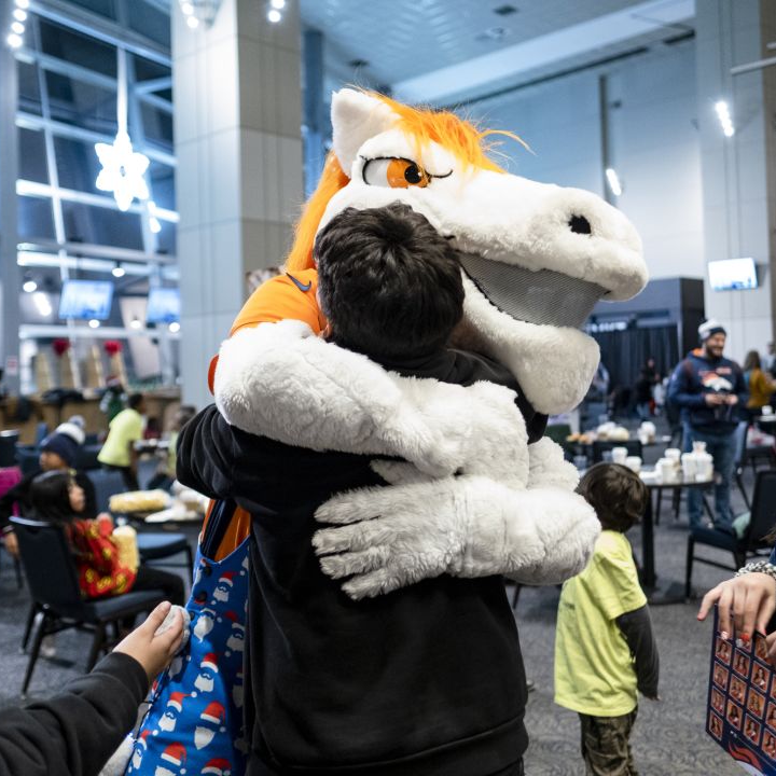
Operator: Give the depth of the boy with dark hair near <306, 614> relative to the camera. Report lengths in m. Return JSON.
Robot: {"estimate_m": 1.412}
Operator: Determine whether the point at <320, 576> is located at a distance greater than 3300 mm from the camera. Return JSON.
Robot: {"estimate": false}
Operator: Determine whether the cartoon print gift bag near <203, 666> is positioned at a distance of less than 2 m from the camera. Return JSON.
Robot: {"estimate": true}
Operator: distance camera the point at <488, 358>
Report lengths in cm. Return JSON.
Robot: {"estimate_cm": 153.0}
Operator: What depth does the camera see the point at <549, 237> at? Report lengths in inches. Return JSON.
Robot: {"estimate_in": 57.6}
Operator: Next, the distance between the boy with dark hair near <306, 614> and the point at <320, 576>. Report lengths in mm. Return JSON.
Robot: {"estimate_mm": 55}
